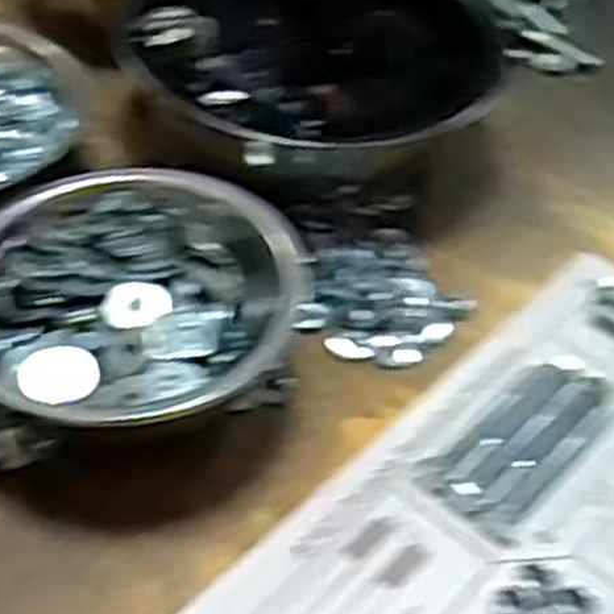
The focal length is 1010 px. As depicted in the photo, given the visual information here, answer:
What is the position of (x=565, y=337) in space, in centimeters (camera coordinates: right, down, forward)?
(14.6, 1.8, 58.8)

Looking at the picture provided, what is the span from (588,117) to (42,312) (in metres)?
0.440

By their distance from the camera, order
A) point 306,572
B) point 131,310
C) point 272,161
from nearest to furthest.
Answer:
point 306,572
point 131,310
point 272,161

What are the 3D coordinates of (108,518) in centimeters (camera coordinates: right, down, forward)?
(-9.4, 10.1, 47.2)

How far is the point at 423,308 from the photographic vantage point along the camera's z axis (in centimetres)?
58.1

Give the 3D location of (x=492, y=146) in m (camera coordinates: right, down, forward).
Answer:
(0.127, -0.110, 0.724)

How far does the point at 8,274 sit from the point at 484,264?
0.293 m

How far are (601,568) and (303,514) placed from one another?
140 mm

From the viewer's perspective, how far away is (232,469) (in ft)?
1.634

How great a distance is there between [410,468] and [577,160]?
314 mm

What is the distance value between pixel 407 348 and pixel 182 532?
17.0cm

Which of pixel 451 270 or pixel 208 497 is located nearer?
pixel 208 497

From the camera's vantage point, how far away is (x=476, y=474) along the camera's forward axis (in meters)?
0.509

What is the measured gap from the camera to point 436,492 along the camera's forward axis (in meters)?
0.500

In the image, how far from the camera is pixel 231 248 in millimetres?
547

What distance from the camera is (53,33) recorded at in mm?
771

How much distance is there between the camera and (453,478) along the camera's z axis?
0.507 m

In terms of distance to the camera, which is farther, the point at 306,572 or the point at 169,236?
the point at 169,236

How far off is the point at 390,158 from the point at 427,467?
212 mm

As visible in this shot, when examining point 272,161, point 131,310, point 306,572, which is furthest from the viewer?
point 272,161

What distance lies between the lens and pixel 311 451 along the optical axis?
51.0cm

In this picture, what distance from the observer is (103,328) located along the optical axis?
516 mm

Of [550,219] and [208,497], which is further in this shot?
[550,219]
